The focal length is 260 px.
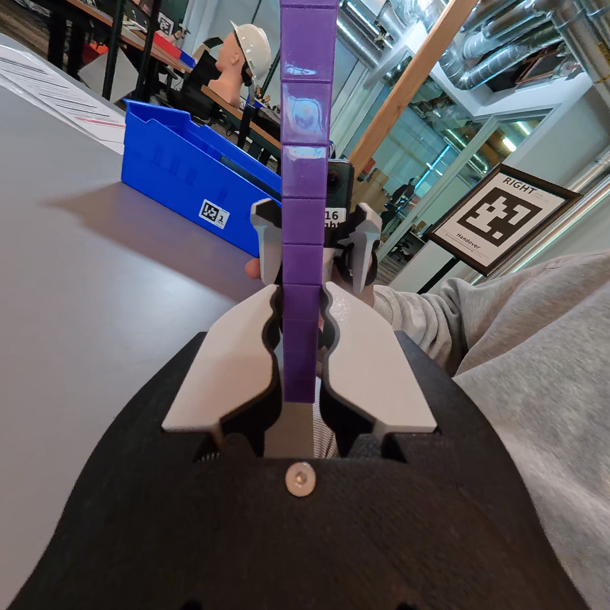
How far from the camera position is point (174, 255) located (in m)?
0.316

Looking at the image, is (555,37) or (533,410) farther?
(555,37)

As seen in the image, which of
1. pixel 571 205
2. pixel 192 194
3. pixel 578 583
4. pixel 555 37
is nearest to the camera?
pixel 578 583

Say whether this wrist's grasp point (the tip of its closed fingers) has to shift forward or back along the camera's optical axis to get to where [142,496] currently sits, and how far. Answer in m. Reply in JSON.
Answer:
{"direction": "back", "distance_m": 0.096}

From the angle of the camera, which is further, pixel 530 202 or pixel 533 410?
pixel 530 202

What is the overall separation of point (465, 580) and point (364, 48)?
6715 mm

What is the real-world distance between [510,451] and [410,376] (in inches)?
10.33

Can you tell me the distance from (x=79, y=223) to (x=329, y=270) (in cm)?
26.3

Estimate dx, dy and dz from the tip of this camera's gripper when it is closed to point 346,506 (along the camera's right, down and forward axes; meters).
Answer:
(0.009, 0.046, -0.098)

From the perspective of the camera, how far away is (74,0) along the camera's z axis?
165.8cm

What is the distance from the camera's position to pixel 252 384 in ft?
0.242

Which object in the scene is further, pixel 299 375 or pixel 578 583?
pixel 578 583

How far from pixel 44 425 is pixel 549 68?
4.399 m

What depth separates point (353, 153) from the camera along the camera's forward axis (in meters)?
2.641

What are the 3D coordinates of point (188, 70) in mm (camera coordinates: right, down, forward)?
(-1482, -2974, 3248)

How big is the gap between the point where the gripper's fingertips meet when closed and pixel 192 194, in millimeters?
321

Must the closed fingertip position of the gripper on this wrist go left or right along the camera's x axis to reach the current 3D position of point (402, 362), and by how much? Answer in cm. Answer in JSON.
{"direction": "right", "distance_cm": 3.2}

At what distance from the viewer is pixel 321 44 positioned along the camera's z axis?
0.091m

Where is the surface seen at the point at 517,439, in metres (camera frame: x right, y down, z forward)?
(0.206, 0.130, 0.248)

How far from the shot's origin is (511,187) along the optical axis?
0.783 m

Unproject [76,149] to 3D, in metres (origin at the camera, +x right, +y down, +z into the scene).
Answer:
(-0.326, -0.222, 0.365)

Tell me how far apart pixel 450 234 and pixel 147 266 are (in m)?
0.874

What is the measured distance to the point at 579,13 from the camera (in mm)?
1708

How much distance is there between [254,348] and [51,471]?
0.139 metres

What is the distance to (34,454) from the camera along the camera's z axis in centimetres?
13.1

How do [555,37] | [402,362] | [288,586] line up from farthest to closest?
[555,37] → [402,362] → [288,586]

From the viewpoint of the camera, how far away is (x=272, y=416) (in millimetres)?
74
